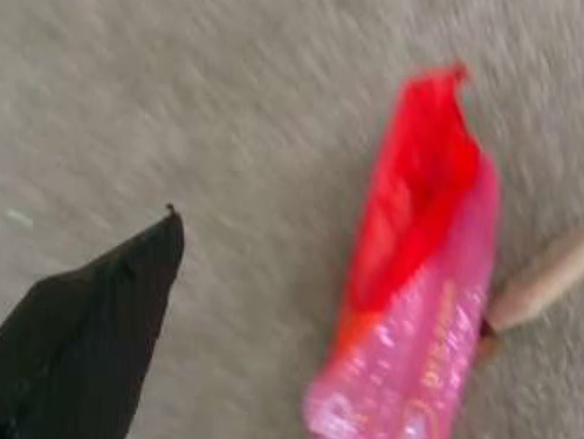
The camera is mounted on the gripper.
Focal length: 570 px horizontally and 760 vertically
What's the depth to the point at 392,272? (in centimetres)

18 cm

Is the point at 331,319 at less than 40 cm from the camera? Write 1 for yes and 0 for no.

1

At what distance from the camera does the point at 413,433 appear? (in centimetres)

18 cm

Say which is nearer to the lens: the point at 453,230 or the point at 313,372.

the point at 453,230

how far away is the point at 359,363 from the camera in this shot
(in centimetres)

18 cm

